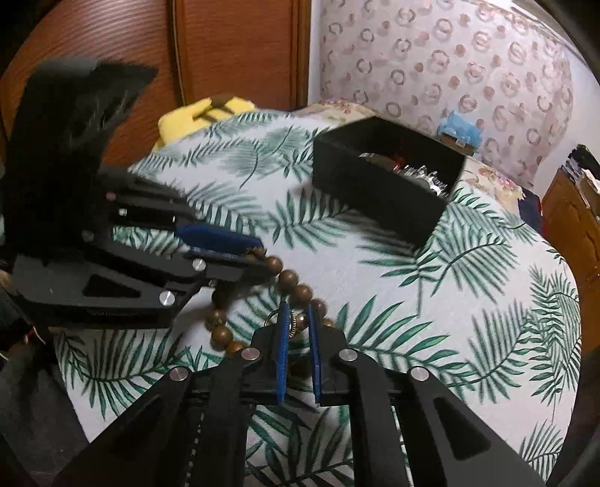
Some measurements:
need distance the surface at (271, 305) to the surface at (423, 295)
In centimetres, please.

Straight line: 11.1 cm.

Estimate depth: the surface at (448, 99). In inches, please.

That's 49.6 in.

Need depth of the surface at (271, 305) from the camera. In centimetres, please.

15.0 cm or so.

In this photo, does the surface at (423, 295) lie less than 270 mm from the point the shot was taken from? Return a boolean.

true

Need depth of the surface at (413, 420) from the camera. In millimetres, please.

I'd estimate 51 mm.

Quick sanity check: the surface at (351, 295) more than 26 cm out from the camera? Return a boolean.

false

